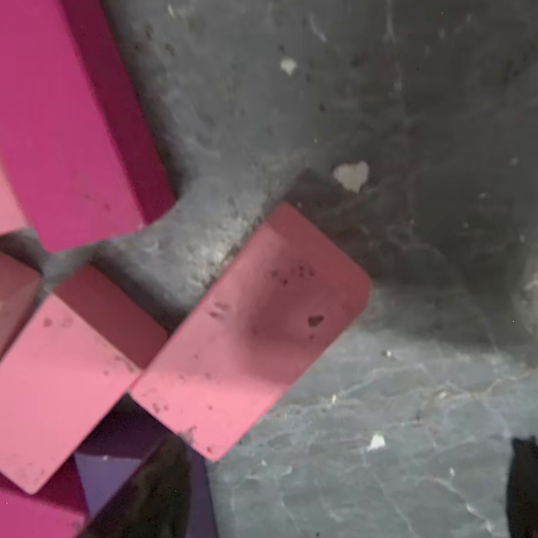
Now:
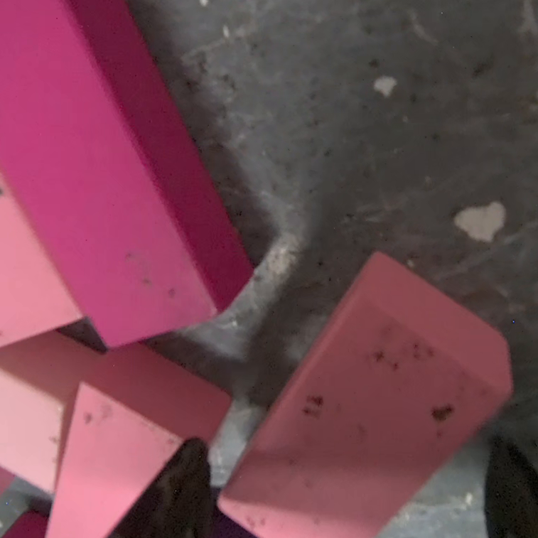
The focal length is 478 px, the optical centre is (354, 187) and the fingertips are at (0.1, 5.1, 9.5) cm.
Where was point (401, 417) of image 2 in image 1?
[285, 323]
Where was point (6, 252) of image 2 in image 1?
out of view
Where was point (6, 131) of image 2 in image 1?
out of view
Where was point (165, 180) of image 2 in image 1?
[111, 116]
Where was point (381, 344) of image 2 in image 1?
[276, 264]
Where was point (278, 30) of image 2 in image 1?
[211, 14]
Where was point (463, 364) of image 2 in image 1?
[334, 284]
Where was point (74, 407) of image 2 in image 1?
[35, 313]
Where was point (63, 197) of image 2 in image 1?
[23, 122]
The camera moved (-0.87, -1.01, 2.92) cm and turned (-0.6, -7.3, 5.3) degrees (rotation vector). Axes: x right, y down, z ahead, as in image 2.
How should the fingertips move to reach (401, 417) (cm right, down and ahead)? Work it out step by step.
Match in image 1: (285, 323)
Lens distortion: small
Corrected for the turn = (285, 323) rotated by (0.6, 7.3, -5.3) degrees = (359, 319)
Parallax in y = 319 - 417 = -98 px
Pixels from centre = 319 - 187 = 132 px
Depth = (focal length × move down - pixels from centre × move ahead) / parallax = (478 × (-1.01) - 132 × 2.92) / (-98) = (-482.78 - 385.44) / (-98) = -868.22 / (-98) = 8.9 cm
Right of the camera ≈ 0.9 cm
Down from the camera ≈ 4.0 cm
Offset = (right, down, depth) - fingertips = (0.9, 4.0, 8.9) - (0.1, 5.1, 9.5) = (0.8, -1.1, -0.6) cm
Between the fingers? maybe
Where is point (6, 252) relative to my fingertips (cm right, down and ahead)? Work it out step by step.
Match in image 1: out of view, so can't triangulate
Estimated depth ≈ 9.5 cm
Right of the camera = (x - centre x) × depth / focal length = (6 - 354) × 9.5 / 478 = -6.9 cm
Down from the camera = (y - centre y) × depth / focal length = (252 - 187) × 9.5 / 478 = 1.3 cm
Offset = (right, down, depth) - fingertips = (-6.9, 1.3, 9.5) - (0.1, 5.1, 9.5) = (-7.0, -3.8, 0.0) cm
Between the fingers? no
